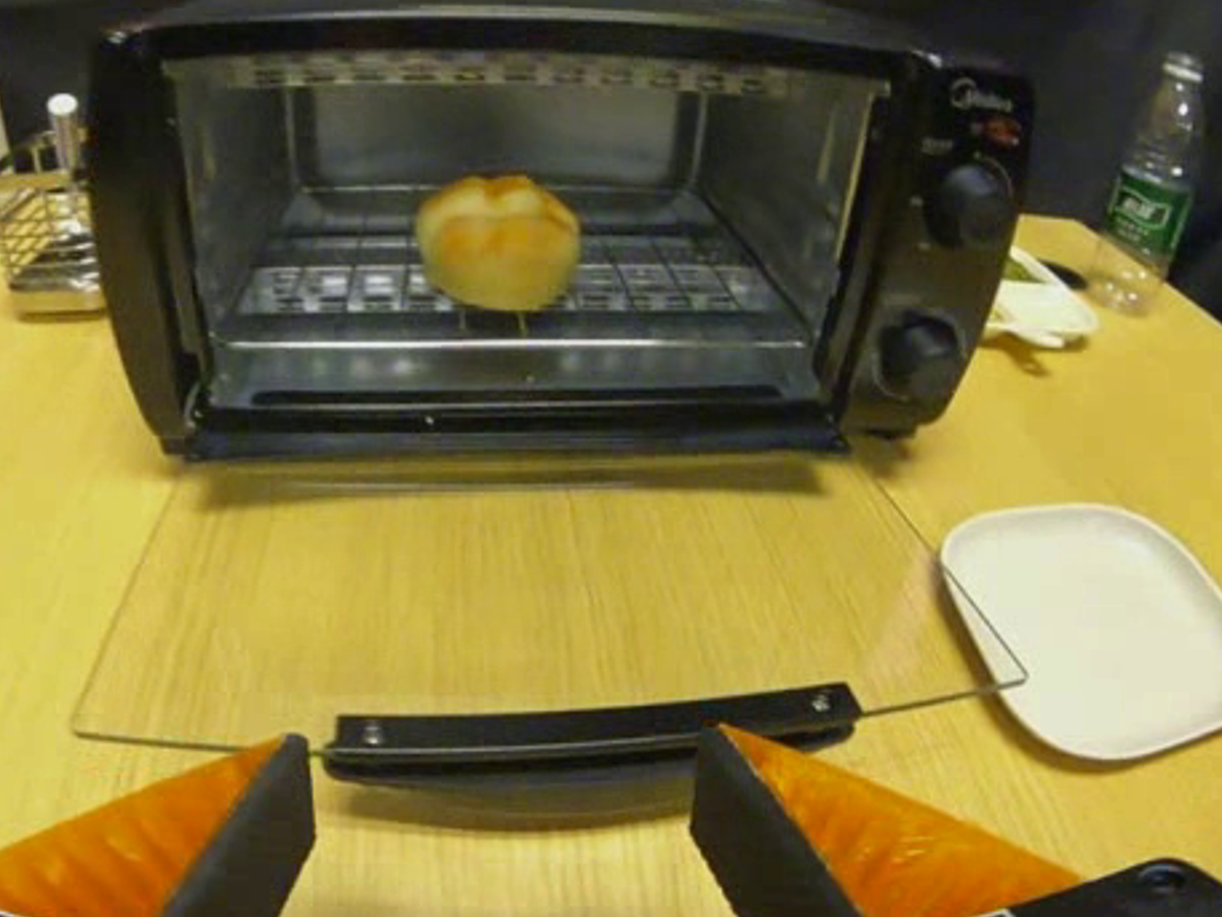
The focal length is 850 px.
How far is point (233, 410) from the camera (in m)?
0.325
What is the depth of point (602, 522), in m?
0.322
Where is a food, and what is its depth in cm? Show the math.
Position in the image: (496, 233)
Edges: (418, 243), (578, 243)
Size in pixels = 578 - 418 = 160 px
Physical size ≈ 6.7 cm
Distance from the camera = focal length * physical size / size in pixels = 850 * 6.7 / 160 = 35.6 cm
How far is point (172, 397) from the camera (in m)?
0.315
